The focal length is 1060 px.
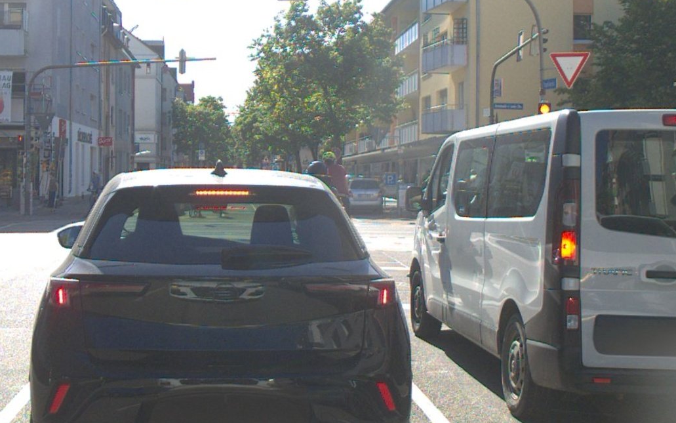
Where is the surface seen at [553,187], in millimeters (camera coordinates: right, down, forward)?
(1292, -142, 6533)

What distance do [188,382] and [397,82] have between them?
54.1m

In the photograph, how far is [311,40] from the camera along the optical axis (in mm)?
55139

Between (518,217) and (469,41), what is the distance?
1634 inches

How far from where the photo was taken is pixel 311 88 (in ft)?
192

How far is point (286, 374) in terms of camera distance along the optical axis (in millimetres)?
4491

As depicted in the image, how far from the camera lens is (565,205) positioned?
6463 mm

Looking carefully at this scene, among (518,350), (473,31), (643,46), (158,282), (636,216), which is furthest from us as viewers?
(473,31)

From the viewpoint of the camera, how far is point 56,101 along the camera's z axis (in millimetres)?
46554

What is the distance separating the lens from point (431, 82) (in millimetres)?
56744

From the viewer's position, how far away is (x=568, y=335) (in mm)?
6560

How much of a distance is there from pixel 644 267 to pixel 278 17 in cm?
5222

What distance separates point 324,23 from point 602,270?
52.8 meters

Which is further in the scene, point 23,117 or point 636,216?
point 23,117

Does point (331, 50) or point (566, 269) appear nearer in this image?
point (566, 269)

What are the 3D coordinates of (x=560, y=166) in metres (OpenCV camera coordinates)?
(1.35, -0.26, 6.57)

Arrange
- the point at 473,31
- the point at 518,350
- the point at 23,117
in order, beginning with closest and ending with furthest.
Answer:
the point at 518,350, the point at 23,117, the point at 473,31

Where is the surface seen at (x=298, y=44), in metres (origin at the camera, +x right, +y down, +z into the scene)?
(-2.05, -8.25, 54.68)

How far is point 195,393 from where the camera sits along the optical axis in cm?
442

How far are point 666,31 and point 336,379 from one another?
39.8 meters

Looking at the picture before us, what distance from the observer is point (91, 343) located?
14.6 feet

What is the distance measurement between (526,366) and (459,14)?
44.1 meters
